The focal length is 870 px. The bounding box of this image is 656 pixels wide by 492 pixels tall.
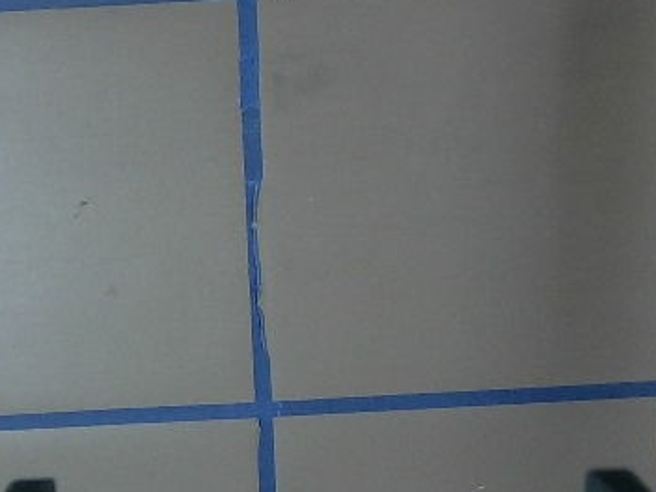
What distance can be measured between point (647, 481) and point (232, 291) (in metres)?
0.275

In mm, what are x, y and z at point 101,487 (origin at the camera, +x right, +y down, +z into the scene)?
(-133, 141, 509)

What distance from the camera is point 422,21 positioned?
1.439 feet

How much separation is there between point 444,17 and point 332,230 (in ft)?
0.411

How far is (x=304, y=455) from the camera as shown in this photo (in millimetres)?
515

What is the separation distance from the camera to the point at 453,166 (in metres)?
0.466

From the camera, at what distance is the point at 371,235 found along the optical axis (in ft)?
1.556

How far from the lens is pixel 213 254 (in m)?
0.468

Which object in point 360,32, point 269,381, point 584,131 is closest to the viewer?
point 360,32

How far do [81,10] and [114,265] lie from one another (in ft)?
0.450

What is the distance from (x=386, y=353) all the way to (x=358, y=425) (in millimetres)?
48

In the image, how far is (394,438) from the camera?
1.697ft

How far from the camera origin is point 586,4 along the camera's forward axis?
0.444 metres

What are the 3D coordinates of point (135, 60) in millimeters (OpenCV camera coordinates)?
(-98, -94, 430)

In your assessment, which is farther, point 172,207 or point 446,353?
point 446,353

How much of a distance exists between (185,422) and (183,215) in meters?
0.124

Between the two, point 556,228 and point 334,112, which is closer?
point 334,112

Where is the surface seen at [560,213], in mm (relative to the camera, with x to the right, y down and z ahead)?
(125, -18, 481)

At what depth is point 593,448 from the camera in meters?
0.532

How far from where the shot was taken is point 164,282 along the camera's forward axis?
1.545 ft

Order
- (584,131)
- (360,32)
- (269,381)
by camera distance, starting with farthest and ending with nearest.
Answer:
(269,381), (584,131), (360,32)

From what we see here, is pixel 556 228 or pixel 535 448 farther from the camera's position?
pixel 535 448

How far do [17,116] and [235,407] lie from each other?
7.99 inches
